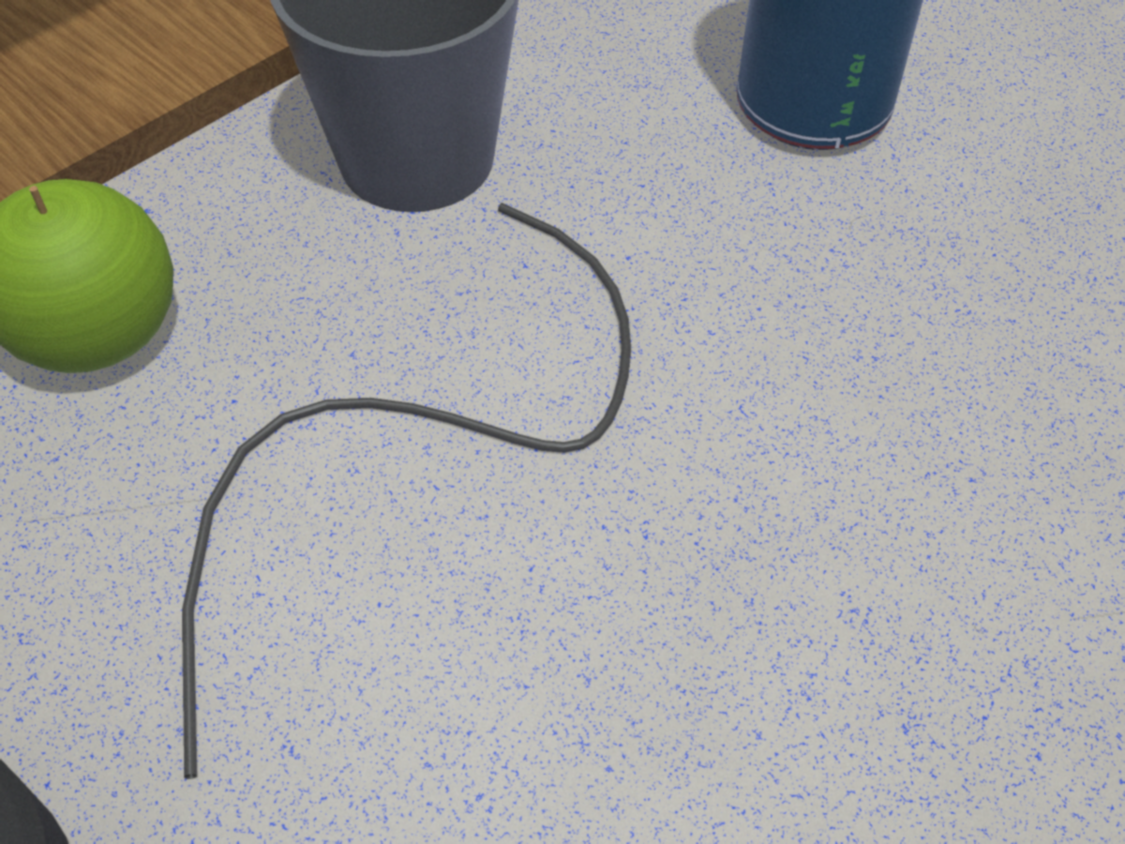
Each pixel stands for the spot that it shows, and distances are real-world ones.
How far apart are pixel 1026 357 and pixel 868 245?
7.4 centimetres

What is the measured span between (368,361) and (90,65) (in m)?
0.194

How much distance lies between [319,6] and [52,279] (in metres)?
0.153

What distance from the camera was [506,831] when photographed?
35.7 centimetres

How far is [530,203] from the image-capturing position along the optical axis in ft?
1.660

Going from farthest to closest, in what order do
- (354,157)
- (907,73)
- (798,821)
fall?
(907,73) → (354,157) → (798,821)

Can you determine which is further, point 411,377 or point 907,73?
point 907,73

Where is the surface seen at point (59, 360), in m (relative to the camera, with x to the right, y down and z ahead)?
(-0.168, -0.020, 0.425)

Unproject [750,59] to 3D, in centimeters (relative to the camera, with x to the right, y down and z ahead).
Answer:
(7.5, -14.5, 50.9)

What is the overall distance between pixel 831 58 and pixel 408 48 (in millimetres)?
169

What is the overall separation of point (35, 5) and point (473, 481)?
31.1cm

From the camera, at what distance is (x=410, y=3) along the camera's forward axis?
0.504 meters

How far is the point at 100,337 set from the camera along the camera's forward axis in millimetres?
421

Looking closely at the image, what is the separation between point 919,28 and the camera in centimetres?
57.3

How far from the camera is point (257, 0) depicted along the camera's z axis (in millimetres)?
558

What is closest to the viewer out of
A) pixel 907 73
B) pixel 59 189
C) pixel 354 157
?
pixel 59 189

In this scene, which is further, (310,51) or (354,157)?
(354,157)

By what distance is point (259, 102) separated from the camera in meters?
0.541

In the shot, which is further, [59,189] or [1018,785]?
[59,189]

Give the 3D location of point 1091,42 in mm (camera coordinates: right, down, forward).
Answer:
(236, -169, 568)

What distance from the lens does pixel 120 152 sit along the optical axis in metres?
0.508

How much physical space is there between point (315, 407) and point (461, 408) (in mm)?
50

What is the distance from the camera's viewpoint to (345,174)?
19.75 inches
